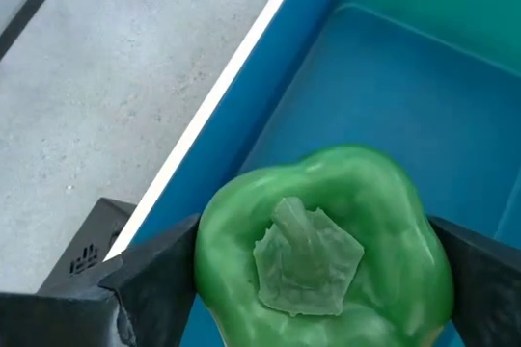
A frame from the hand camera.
[request] In a straight line, is the green pepper more than 5 centimetres from where the gripper's fingertips are? (yes/no)
[reply] no
[request] Would the gripper fingertips be able to reach the blue tray located at 338,77 by moving at most 6 centimetres in a straight line? (yes/no)
[reply] no
